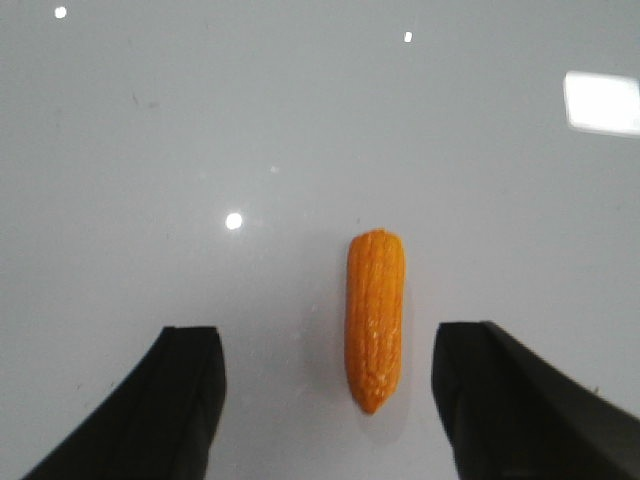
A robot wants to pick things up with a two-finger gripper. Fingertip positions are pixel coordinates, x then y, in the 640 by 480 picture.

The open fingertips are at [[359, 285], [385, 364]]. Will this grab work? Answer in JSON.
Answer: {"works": false, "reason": "too_narrow"}

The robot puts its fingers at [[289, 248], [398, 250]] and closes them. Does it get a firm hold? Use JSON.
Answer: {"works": false, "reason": "off_balance"}

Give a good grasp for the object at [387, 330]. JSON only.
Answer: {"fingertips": [[329, 320], [414, 325]]}

